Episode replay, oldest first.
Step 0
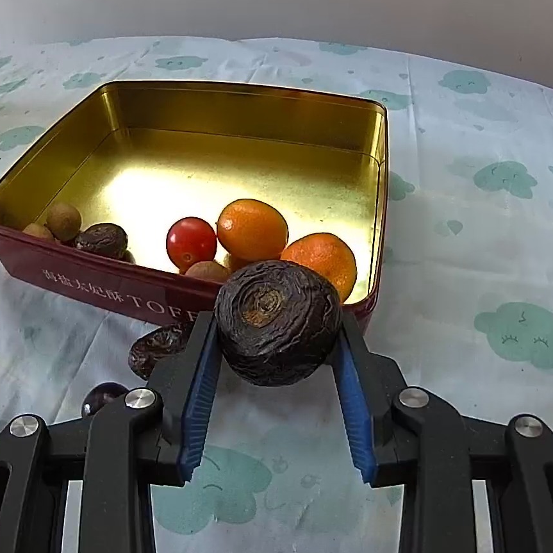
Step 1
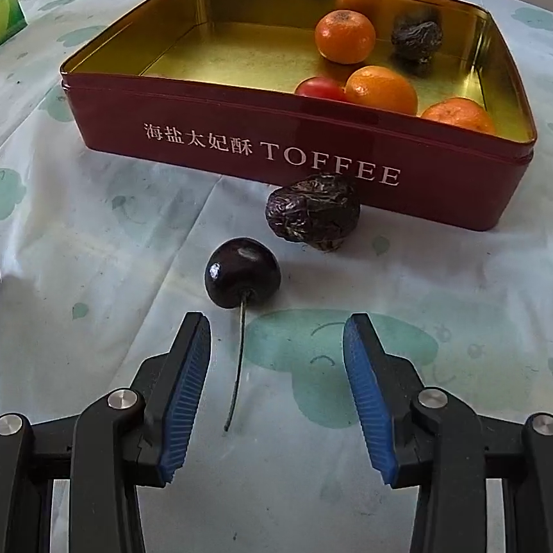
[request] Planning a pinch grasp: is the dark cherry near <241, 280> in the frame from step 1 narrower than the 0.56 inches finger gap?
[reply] nope
